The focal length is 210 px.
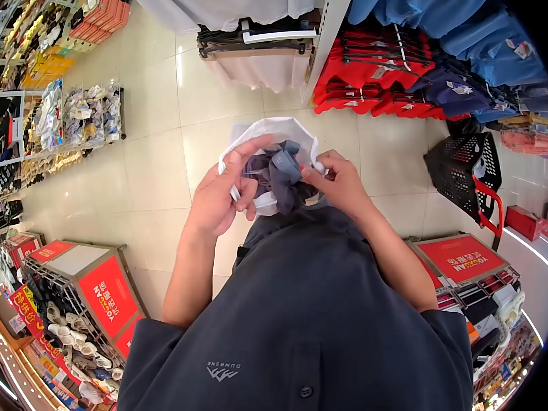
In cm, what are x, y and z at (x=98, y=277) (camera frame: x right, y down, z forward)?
(-144.6, 61.9, 122.6)

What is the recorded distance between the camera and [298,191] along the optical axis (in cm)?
41.4

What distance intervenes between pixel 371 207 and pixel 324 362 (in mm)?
236

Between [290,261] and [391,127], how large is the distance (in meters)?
1.306

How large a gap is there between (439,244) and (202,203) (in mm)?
1613

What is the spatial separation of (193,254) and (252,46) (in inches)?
20.93

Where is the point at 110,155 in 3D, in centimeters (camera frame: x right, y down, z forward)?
(-144.9, -45.4, 143.3)

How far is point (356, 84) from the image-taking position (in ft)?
2.006

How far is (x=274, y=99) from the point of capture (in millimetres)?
1184

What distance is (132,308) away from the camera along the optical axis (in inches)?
58.00

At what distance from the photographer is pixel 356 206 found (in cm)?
30.9

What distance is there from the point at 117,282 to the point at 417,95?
2481 mm

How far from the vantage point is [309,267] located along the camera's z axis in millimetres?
278

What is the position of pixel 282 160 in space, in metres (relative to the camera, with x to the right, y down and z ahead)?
(0.016, -0.084, 0.396)

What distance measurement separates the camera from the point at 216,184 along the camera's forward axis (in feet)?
0.829

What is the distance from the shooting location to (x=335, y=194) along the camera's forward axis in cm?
31.9

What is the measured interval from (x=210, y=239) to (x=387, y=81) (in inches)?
28.90

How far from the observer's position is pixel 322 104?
0.918 meters
